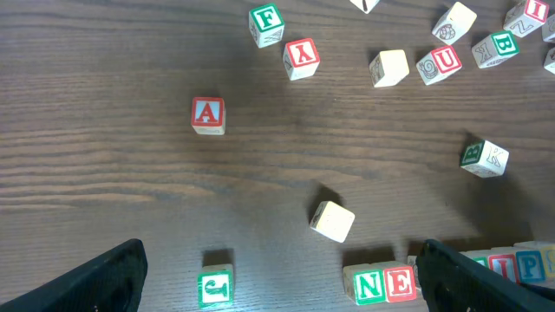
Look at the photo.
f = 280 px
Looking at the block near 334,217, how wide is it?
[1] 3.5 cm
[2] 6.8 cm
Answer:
1
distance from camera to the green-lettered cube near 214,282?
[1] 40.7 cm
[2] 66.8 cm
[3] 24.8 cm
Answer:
3
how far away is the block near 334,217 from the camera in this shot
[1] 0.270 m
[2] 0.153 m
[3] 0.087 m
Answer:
1
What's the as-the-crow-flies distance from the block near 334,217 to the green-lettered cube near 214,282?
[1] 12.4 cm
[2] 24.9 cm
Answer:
1
